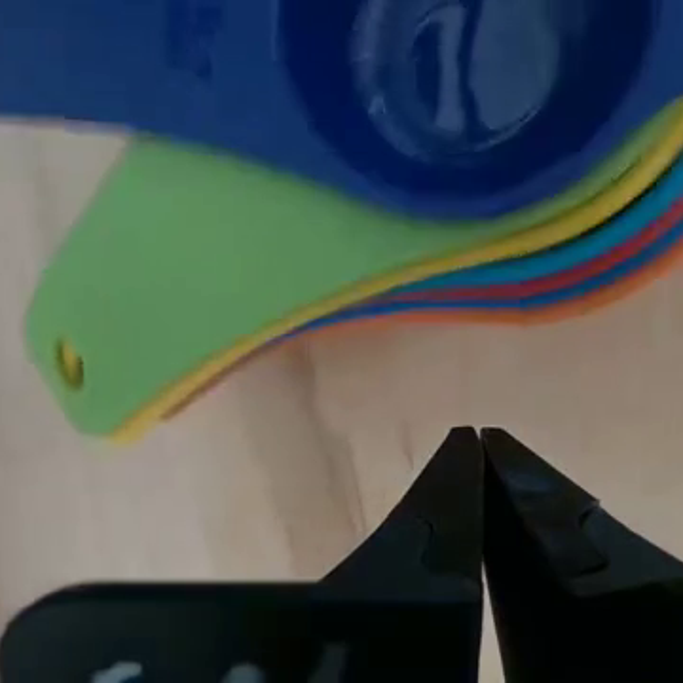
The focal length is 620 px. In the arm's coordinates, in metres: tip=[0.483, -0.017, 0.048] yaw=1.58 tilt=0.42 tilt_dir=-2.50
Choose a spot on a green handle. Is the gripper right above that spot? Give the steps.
Green handle: at (184, 257)
Where the gripper would land: (515, 414)
Error right in the image ≈ -0.044 m
Error up in the image ≈ 0.032 m
Image right, in the arm's axes = (cos(yaw), sin(yaw)) = (cos(1.58), sin(1.58)) = (-0.009, 1.000)
Image up, in the arm's axes = (-sin(yaw), cos(yaw)) = (-1.000, -0.009)
Move = error right × image right + error up × image up = -0.044 × (-0.009, 1.000) + 0.032 × (-1.000, -0.009) = (-0.032, -0.044) m
New position = tip + move = (0.483, -0.017) + (-0.032, -0.044) = (0.451, -0.061) m
Distance to move = √((-0.032)² + (-0.044)²) = 0.054 m
Lined up (within 0.02 m)? 0.054 ≥ 0.02, so no
